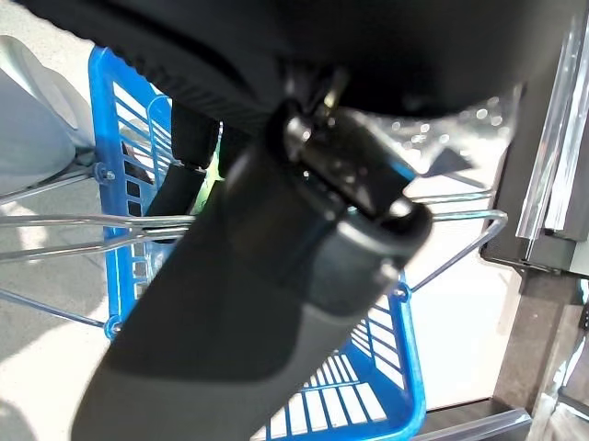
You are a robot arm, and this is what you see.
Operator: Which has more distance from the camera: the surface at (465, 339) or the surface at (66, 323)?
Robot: the surface at (465, 339)
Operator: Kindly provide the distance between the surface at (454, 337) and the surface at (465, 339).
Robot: 6.4 cm
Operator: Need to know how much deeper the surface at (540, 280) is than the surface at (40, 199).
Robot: 61.6 cm
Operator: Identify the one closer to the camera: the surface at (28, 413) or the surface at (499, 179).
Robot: the surface at (28, 413)
